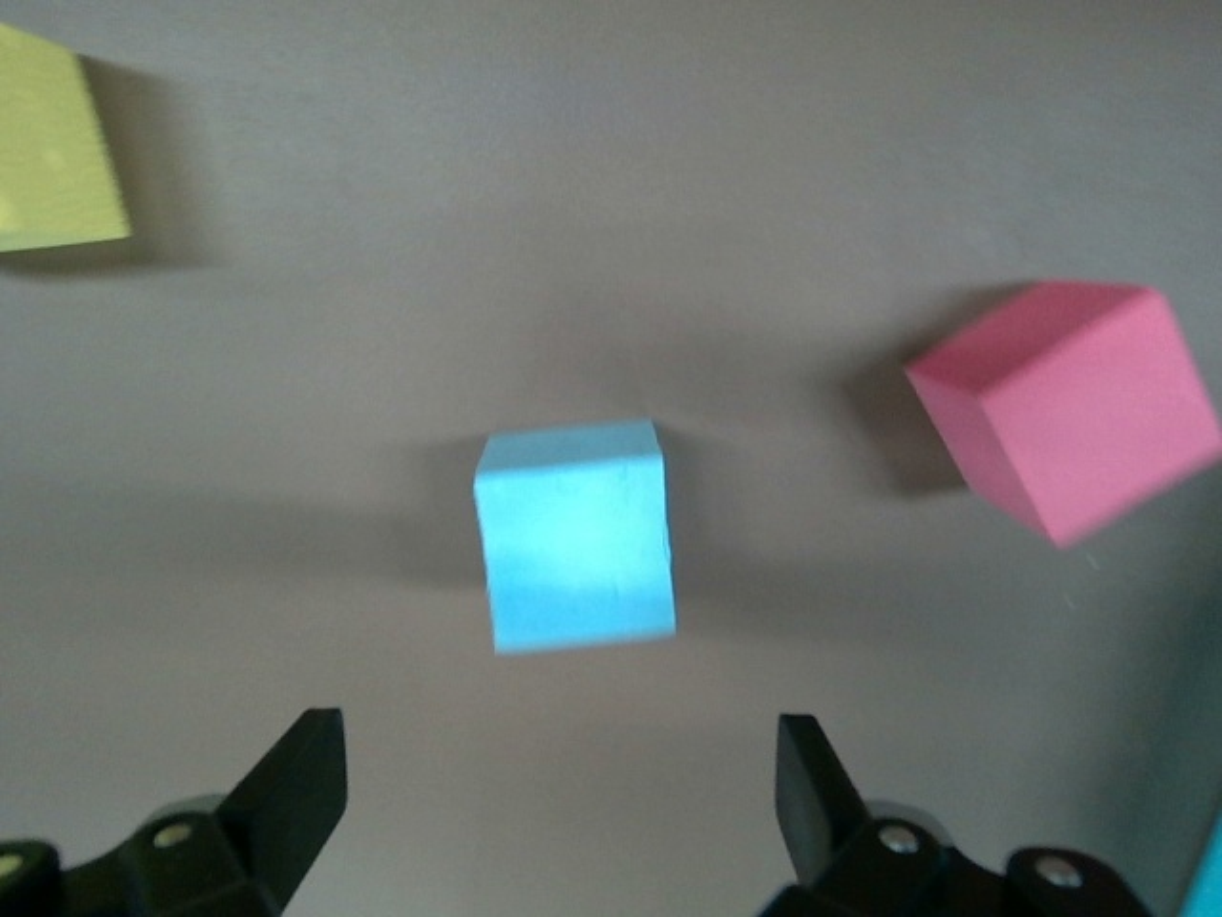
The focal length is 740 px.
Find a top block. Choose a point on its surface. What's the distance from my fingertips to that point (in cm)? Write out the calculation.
Where the fingertips would meet: at (567, 730), depth ≈ 16.4 cm
Top block: at (1066, 402), depth ≈ 22.6 cm
Ahead = object depth - fingertip depth = 22.6 - 16.4 = 6.2 cm
Right of the fingertips ≈ 14.9 cm
Down from the fingertips ≈ -7.8 cm
Straight-line distance = √(ahead² + right² + down²) = √(6.2² + 14.9² + (-7.8)²) = 17.9 cm
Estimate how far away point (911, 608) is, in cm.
31.0
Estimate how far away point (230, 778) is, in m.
0.325
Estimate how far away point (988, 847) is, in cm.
34.6
